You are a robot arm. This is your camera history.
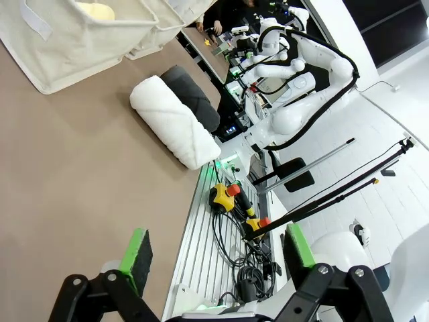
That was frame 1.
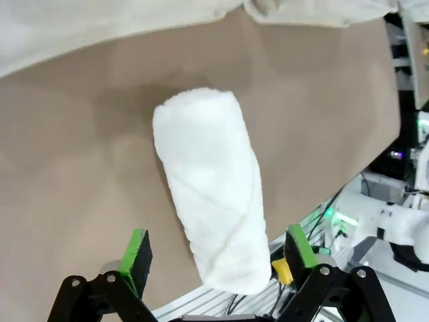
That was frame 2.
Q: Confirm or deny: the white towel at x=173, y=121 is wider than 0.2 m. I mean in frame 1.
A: No.
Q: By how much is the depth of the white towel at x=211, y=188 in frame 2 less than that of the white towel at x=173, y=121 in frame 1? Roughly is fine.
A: 0.26 m.
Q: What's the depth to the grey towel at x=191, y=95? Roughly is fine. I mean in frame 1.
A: Roughly 0.62 m.
